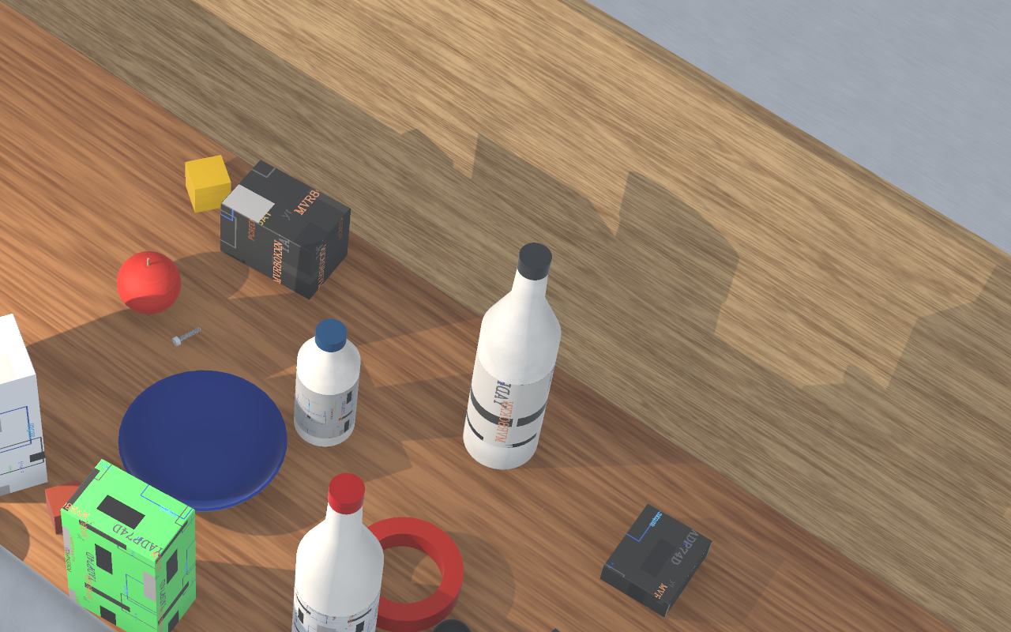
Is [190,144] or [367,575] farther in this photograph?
[190,144]

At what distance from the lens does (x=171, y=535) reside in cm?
195.3

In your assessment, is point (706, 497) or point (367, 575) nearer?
point (367, 575)

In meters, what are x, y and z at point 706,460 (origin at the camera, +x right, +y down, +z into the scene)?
(0.243, 0.174, 2.691)

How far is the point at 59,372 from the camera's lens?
223.6 centimetres

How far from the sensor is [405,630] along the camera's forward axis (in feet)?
6.893

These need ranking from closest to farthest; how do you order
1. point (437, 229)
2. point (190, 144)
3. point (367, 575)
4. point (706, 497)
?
point (367, 575) → point (706, 497) → point (190, 144) → point (437, 229)

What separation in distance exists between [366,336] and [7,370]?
42.5cm

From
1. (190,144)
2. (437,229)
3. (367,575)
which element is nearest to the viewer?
(367,575)

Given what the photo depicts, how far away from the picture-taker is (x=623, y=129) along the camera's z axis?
2.386 meters

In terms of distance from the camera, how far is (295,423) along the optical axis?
2.219 m

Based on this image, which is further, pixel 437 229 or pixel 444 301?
pixel 437 229

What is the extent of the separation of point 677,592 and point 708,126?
0.492 m

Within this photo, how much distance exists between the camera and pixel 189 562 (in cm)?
202.9

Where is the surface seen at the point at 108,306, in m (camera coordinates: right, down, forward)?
(-0.409, -0.009, 2.290)

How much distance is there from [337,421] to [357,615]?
28.9 centimetres

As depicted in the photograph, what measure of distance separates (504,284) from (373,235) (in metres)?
0.210

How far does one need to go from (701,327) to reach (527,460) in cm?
38.1

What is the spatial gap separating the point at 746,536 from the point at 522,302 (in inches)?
14.34

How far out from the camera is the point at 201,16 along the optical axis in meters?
2.747

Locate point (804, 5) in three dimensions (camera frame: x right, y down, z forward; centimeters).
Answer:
(50.6, -52.6, 376.7)

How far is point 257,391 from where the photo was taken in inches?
86.71

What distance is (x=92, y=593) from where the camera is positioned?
205.2 centimetres
